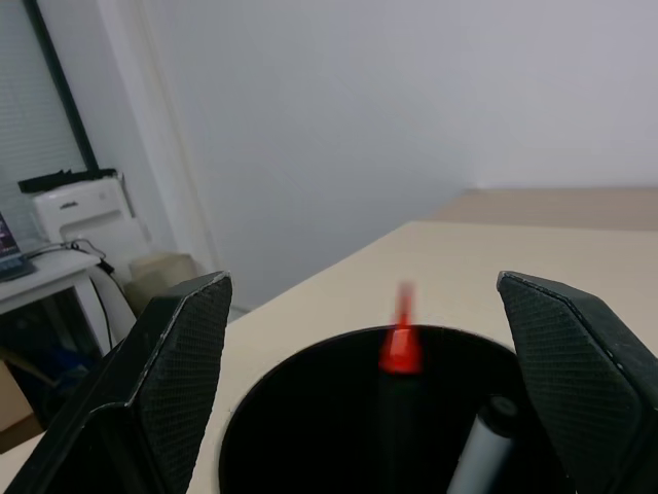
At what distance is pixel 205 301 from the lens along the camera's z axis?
0.085 m

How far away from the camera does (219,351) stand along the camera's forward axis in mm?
94

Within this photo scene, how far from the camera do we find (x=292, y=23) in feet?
2.836

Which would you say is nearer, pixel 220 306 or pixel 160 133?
pixel 220 306

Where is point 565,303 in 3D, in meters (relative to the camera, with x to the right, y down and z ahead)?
(0.044, 0.010, 0.074)

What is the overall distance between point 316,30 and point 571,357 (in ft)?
2.972

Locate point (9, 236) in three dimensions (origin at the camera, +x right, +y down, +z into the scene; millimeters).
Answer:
(-874, -36, 1089)

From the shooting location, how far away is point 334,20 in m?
0.806

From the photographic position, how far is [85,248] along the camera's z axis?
119.3 centimetres

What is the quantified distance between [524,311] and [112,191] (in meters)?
1.573

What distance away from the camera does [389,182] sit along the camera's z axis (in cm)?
87.3

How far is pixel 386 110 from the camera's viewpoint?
2.680 feet

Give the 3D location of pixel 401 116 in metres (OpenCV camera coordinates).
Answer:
(0.144, -0.265, 0.804)

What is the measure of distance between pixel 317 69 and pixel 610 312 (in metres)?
0.899

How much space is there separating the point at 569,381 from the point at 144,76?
139.8cm

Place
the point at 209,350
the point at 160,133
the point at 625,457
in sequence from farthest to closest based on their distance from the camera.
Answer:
the point at 160,133 → the point at 209,350 → the point at 625,457

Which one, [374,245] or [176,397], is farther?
[374,245]

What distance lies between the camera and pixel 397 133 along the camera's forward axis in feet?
2.694

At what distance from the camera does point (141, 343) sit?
65mm

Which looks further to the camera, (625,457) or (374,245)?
(374,245)

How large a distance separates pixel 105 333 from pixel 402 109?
3.150 ft

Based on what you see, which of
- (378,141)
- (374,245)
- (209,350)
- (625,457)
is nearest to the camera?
(625,457)
